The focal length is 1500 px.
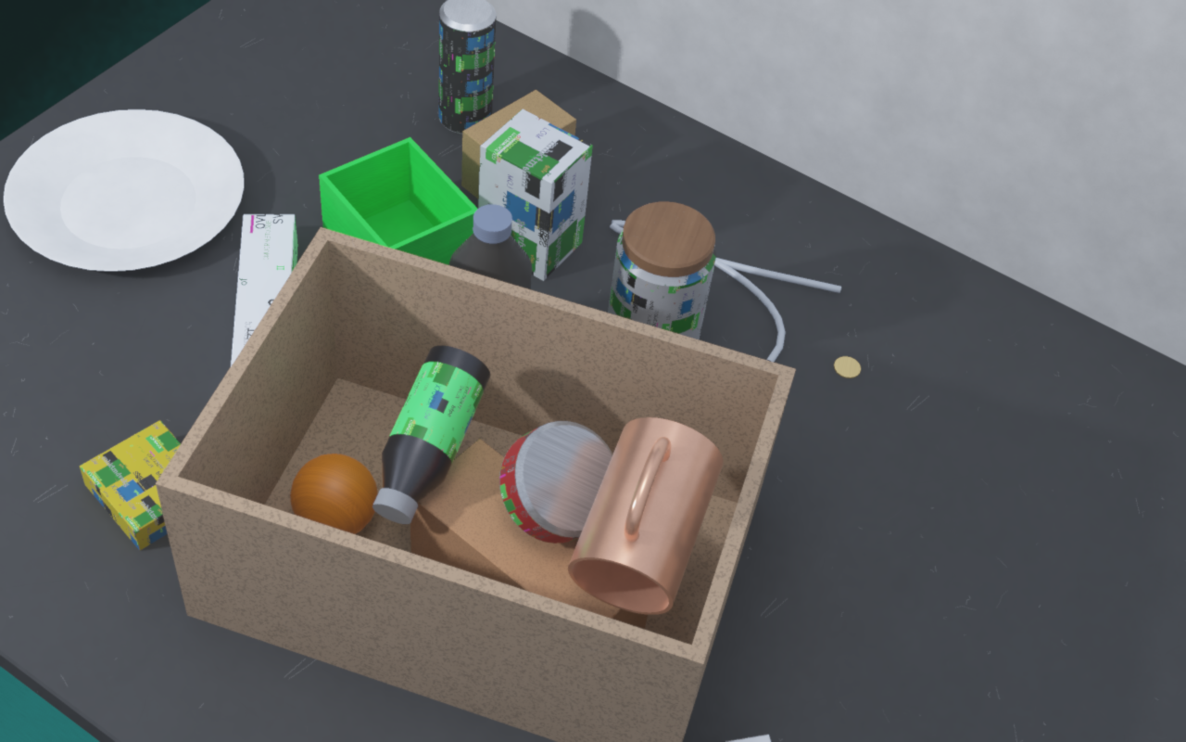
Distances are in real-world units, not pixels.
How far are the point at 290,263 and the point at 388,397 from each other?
152 millimetres

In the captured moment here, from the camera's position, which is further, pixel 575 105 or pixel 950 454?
pixel 575 105

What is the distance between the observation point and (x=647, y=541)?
100.5cm

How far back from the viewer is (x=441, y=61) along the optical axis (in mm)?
1440

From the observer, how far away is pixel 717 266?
140.5 centimetres

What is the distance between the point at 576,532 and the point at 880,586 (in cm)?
27.8

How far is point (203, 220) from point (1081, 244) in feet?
2.621

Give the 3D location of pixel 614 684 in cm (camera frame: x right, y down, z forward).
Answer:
(1.4, 20.9, 100.2)

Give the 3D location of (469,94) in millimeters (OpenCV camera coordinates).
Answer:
(-119, -267, 1452)

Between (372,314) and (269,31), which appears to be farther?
(269,31)

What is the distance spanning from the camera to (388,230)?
1.399m

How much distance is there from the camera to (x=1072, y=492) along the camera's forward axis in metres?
1.273

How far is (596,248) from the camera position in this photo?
141.1 centimetres

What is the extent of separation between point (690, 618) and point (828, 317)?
0.353 meters

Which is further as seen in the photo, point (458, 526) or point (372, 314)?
point (372, 314)

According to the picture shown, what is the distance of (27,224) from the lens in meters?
1.345

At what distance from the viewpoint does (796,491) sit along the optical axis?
125.0 centimetres
